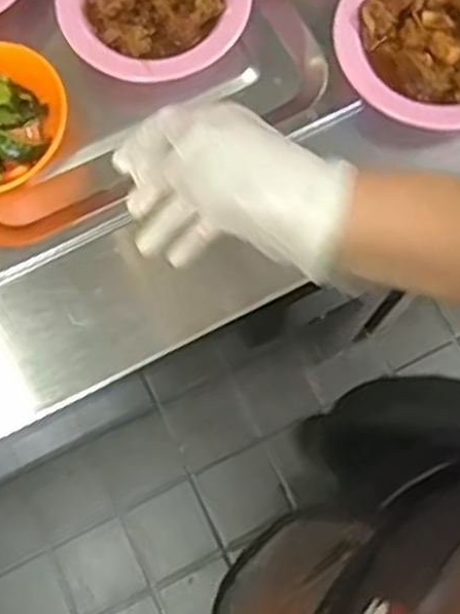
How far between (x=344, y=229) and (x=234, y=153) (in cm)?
6.5

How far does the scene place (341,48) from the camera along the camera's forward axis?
1.884 feet

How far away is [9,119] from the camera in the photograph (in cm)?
56.3

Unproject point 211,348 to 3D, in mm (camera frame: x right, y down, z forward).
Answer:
(-30, 62, 1308)

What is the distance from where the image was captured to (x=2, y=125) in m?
0.559

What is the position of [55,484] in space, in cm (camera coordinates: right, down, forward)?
(-26.7, 26.6, 128.7)

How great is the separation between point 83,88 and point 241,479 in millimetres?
814

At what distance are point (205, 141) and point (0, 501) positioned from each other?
101.1cm

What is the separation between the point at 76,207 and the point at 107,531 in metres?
0.774

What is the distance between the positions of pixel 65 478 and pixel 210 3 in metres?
0.892

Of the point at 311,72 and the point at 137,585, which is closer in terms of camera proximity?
the point at 311,72

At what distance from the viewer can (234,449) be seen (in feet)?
4.294

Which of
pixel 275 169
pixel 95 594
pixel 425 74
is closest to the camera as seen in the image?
pixel 275 169

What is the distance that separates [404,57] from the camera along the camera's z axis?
1.846 feet

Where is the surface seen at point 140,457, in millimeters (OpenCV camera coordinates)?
(-138, 226, 1296)

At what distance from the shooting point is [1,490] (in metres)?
1.281

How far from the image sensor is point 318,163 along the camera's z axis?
39.8 centimetres

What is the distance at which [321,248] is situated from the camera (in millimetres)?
387

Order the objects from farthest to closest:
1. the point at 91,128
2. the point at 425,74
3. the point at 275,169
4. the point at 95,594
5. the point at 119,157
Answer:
the point at 95,594 → the point at 91,128 → the point at 425,74 → the point at 119,157 → the point at 275,169

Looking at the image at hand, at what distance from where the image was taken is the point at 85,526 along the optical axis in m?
1.275

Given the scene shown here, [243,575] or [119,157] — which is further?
[119,157]

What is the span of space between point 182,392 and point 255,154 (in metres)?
0.937

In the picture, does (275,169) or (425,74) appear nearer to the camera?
(275,169)
